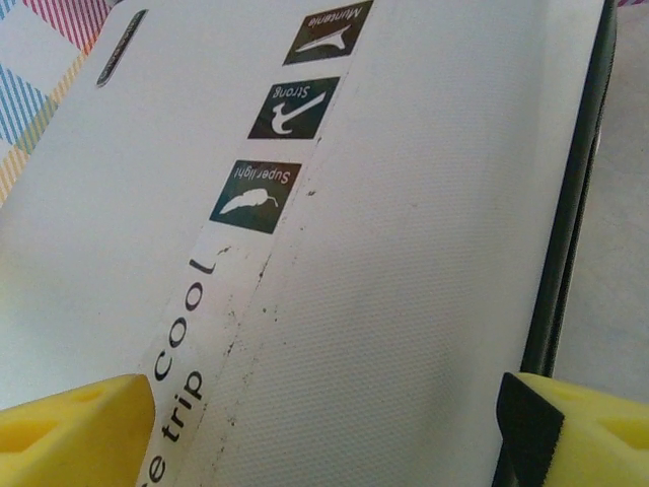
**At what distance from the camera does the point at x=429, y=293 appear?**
92 millimetres.

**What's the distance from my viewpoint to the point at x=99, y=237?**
164 millimetres.

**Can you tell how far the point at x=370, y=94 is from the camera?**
106 millimetres.

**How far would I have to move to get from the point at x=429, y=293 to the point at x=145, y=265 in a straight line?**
97 millimetres.

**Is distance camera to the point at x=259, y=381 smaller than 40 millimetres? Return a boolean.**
False

